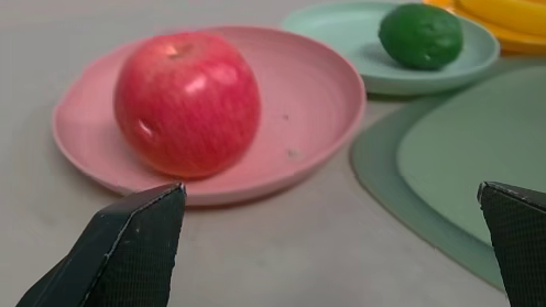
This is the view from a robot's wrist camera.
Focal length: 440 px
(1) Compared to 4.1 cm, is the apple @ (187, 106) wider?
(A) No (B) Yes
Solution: B
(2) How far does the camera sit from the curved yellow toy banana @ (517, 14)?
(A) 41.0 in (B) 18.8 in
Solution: B
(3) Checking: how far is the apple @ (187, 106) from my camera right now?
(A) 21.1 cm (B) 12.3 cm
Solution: A
